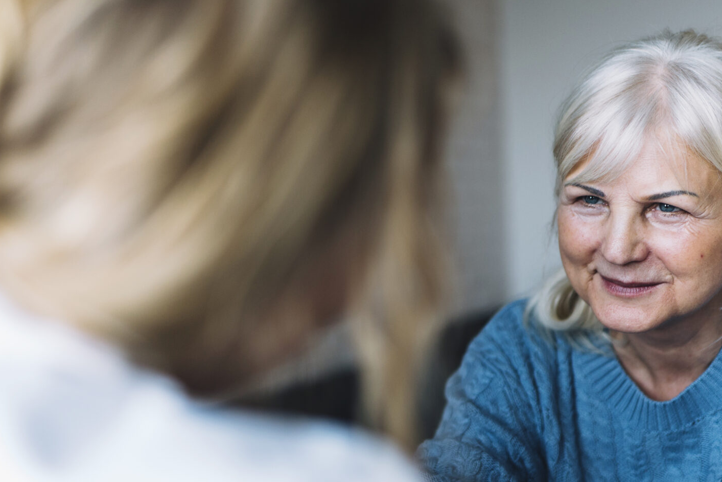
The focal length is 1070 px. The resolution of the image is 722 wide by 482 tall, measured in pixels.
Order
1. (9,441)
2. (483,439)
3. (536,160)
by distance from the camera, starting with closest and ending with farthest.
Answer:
(9,441) → (483,439) → (536,160)

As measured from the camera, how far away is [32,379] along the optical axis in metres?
0.48

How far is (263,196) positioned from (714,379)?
3.28ft

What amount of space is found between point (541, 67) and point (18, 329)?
3.96 metres

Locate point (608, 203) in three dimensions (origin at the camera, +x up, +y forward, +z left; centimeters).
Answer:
(5, 134, -31)

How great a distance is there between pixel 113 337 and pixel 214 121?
0.11 meters

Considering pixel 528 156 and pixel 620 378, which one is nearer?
pixel 620 378

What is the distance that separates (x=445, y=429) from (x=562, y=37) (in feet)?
10.3

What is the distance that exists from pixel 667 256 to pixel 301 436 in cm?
93

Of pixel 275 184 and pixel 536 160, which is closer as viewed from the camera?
pixel 275 184

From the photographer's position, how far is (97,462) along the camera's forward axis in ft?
1.43

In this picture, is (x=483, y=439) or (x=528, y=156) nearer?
(x=483, y=439)

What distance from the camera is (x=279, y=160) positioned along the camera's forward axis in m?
0.51

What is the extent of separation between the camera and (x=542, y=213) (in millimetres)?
4343

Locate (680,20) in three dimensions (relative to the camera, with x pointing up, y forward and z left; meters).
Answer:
(0.82, 3.97, -1.19)

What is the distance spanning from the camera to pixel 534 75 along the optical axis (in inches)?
170

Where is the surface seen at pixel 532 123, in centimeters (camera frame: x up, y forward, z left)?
(48, 432, -69)

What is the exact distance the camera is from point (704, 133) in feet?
4.25

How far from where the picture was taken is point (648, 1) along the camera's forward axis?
402 centimetres

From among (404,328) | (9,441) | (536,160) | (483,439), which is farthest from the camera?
(536,160)

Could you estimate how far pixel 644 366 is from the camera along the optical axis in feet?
4.71

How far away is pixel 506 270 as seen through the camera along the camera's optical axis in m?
4.42

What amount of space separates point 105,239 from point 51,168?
45 millimetres
